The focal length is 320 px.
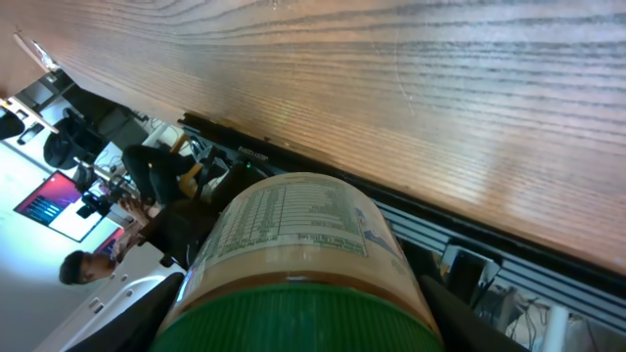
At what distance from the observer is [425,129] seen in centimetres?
22.5

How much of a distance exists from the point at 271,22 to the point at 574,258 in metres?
0.290

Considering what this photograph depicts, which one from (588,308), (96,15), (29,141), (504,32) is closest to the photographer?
(504,32)

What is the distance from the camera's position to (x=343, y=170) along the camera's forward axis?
0.337m

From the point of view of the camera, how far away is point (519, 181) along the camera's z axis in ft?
0.700

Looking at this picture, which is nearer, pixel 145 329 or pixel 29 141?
pixel 145 329

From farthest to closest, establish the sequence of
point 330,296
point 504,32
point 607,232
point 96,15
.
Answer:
point 96,15 > point 607,232 > point 504,32 > point 330,296

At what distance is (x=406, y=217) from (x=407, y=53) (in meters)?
0.170

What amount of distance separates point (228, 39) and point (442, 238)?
263mm

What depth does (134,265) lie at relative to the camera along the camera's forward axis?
0.299 metres

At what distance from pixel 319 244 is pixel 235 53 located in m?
0.249

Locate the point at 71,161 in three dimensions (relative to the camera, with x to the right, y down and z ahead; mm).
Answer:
(-2337, -125, 3080)

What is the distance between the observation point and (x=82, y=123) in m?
3.089

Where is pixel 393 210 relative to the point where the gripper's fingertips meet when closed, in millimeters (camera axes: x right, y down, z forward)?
(82, 1, 215)

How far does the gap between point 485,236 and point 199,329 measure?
27.6cm

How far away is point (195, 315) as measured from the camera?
0.210 ft

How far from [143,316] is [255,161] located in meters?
0.315

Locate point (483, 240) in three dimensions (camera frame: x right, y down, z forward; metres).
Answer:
(0.150, 0.057, 0.272)

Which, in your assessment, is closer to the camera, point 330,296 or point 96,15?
point 330,296

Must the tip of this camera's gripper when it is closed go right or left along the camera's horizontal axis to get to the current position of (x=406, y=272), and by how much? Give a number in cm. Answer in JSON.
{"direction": "right", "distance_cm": 2.4}

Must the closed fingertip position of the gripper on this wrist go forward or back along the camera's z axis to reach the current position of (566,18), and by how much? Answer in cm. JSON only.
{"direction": "forward", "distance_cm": 3.6}

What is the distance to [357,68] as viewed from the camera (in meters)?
0.216

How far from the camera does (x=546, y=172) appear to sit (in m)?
0.196

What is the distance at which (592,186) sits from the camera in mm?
185

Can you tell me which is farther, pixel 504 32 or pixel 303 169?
pixel 303 169

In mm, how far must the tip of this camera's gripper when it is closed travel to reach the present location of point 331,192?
30

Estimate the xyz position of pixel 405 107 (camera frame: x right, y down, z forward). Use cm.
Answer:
(6.6, -4.7, 21.9)
